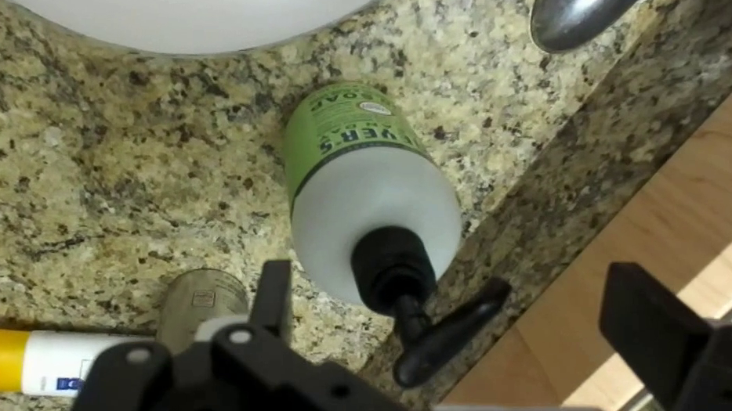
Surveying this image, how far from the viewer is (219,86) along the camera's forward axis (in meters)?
0.300

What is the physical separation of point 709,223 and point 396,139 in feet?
0.413

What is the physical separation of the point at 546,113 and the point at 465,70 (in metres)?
0.057

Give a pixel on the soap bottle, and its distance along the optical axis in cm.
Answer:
(375, 203), 20.2 cm

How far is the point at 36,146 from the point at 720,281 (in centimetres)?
32.2

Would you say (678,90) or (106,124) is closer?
(678,90)

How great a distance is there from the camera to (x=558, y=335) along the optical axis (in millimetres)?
266

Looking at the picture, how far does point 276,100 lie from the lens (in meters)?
0.307

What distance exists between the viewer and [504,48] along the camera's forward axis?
12.32 inches

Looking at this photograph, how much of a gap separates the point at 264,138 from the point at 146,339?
0.159 meters

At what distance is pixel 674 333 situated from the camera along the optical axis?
13.0cm

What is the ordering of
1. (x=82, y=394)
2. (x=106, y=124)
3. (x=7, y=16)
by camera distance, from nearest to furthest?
1. (x=82, y=394)
2. (x=7, y=16)
3. (x=106, y=124)

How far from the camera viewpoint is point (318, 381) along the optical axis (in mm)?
93

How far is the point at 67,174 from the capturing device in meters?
0.308

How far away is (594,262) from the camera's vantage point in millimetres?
269

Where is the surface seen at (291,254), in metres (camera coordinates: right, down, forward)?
(-0.046, 0.030, 0.354)

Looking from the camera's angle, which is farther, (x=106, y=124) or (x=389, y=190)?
(x=106, y=124)

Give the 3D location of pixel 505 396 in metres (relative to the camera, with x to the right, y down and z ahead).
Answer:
(0.066, 0.091, 0.275)
